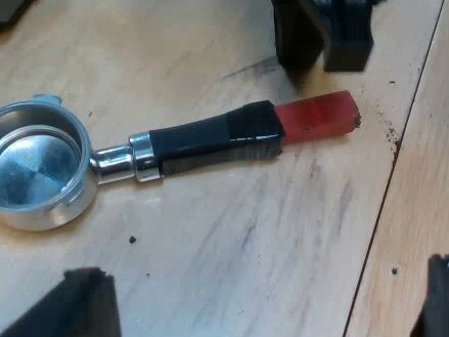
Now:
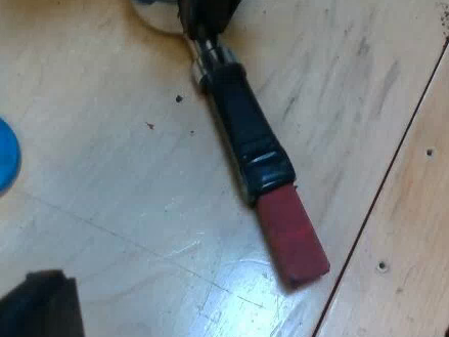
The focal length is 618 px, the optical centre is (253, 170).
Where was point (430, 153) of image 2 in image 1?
[395, 271]
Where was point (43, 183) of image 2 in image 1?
out of view
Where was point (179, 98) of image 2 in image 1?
[132, 239]
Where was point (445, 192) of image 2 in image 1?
[416, 311]
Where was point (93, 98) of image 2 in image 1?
[40, 250]
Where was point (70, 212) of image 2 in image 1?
out of view
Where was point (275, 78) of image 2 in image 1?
[230, 209]
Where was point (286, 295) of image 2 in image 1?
out of view
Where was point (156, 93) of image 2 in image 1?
[108, 237]
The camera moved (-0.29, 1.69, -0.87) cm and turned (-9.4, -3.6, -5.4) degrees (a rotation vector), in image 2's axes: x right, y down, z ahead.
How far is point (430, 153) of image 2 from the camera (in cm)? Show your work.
Same point in image 1: (395, 271)
Lens distortion: small
With the camera's turn undone = (395, 271) rotated by (9.4, 3.6, 5.4) degrees = (429, 184)
Shift in y = 184 - 153 = 31 px
Pixels from centre = 184 - 170 = 14 px
Depth = (focal length * move down - pixels from centre * move ahead) / shift = (618 * 1.69 - 14 * (-0.87)) / 31 = (1044.42 - (-12.18)) / 31 = 1056.6 / 31 = 34.1 cm
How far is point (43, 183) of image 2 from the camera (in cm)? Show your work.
Same point in image 1: out of view, so can't triangulate
Depth by eye: about 31.5 cm
